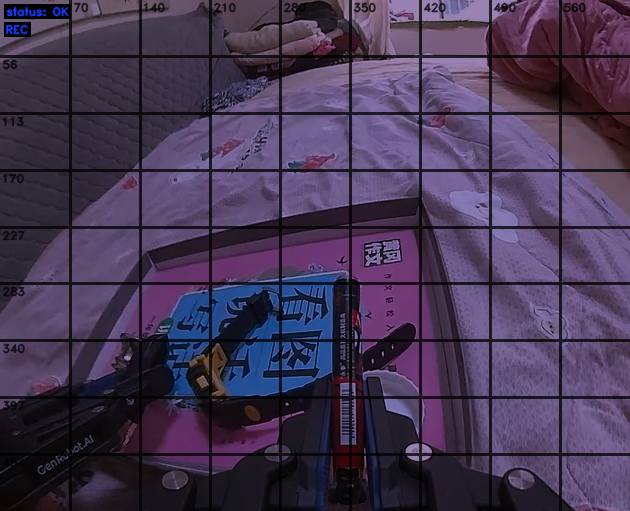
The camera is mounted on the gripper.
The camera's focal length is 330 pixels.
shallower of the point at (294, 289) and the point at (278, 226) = The point at (294, 289)
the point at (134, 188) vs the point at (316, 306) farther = The point at (134, 188)
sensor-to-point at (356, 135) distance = 514 mm
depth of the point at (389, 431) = 80 mm
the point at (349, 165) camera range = 444 mm
